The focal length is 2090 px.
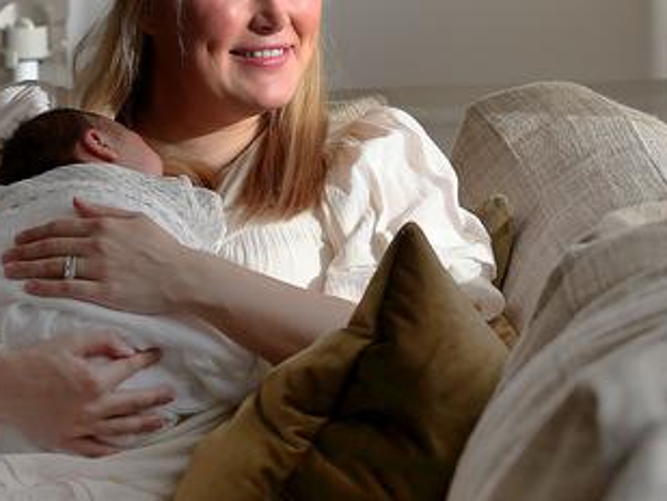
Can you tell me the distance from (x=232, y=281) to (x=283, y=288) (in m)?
0.05

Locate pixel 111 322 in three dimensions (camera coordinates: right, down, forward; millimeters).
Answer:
(-235, 76, 2211)

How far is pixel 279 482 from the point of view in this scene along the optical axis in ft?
5.73

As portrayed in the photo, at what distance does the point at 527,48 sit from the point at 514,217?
1452mm

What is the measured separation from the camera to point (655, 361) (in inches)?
45.9

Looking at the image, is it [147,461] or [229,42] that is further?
[229,42]

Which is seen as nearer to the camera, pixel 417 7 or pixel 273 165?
pixel 273 165

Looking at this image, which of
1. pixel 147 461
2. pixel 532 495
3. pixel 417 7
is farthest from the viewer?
pixel 417 7

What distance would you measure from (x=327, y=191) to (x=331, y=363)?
703mm

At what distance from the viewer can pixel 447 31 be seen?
3.92 metres

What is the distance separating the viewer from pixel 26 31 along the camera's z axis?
3.46m

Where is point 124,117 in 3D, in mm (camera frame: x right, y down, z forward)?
(-270, -171, 2690)

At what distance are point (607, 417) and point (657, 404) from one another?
3 centimetres

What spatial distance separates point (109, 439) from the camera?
2.11 meters

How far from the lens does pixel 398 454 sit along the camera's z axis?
5.47 feet

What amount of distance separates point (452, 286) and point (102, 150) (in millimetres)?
734

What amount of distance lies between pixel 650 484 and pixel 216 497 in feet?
2.63

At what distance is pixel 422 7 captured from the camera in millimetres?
3915

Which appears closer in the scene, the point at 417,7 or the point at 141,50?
the point at 141,50

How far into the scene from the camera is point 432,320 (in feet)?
5.66

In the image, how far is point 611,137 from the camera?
8.04 feet

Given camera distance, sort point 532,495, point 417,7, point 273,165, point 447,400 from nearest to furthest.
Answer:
point 532,495, point 447,400, point 273,165, point 417,7

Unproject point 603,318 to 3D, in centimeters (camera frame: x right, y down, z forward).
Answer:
(18, 5, 140)
